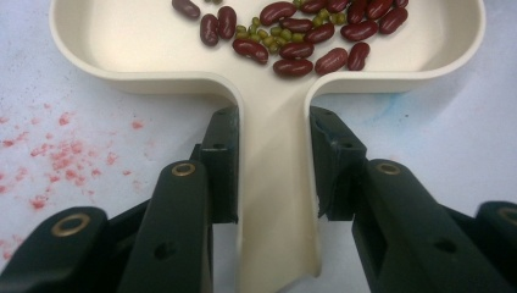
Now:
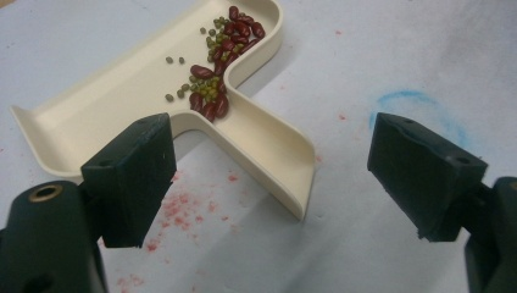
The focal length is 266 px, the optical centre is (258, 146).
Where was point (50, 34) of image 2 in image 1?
out of view
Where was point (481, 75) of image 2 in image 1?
[433, 15]
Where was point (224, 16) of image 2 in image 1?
out of view
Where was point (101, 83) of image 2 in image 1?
out of view
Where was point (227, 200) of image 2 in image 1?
[129, 152]
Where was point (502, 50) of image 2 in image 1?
out of view
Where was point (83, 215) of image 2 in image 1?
on the gripper
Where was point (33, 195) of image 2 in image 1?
on the gripper
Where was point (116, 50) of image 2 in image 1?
out of view
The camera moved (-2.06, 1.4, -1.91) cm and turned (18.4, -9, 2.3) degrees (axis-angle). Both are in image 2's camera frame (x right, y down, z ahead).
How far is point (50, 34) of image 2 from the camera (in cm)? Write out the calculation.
Same point in image 1: out of view, so can't triangulate
Estimated depth ≈ 23.9 cm
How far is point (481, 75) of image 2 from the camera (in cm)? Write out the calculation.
Same point in image 1: (433, 15)
Lens distortion: small
Corrected for the turn = (433, 15) rotated by (-18.4, 9, -2.3) degrees = (472, 93)
Parallax in y = 93 - 75 = 18 px
Pixels from centre = 93 - 146 = -53 px
Depth = (focal length × move down - pixels from centre × move ahead) / parallax = (266 × 1.4 - (-53) × (-1.91)) / 18 = (372.4 - 101.23) / 18 = 271.17 / 18 = 15.1 cm
